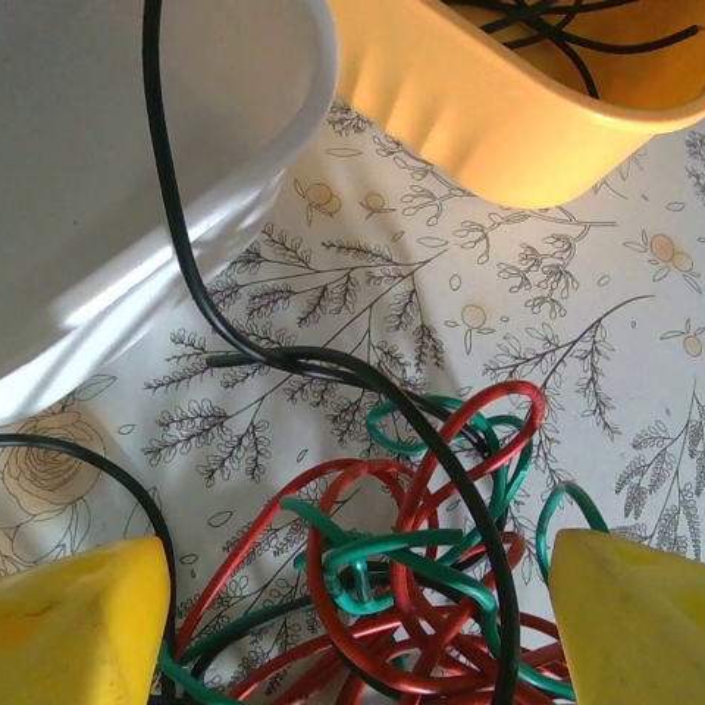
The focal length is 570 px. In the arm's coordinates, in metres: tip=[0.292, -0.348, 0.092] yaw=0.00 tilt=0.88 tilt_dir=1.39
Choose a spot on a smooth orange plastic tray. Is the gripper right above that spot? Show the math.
Smooth orange plastic tray: at (498, 116)
Where the gripper would land: (304, 577)
Error right in the picture ≈ 0.048 m
Error up in the picture ≈ 0.125 m
Picture right, in the arm's axes = (cos(yaw), sin(yaw)) = (cos(0.00), sin(0.00)) = (1.000, 0.000)
Picture up, in the arm's axes = (-sin(yaw), cos(yaw)) = (0.000, 1.000)
Move = error right × picture right + error up × picture up = 0.048 × (1.000, 0.000) + 0.125 × (0.000, 1.000) = (0.048, 0.125) m
Target = tip + move = (0.292, -0.348) + (0.048, 0.125) = (0.340, -0.223) m
Length of the move = √(0.048² + 0.125²) = 0.134 m
Lined up (within 0.02 m)? 0.134 ≥ 0.02, so no
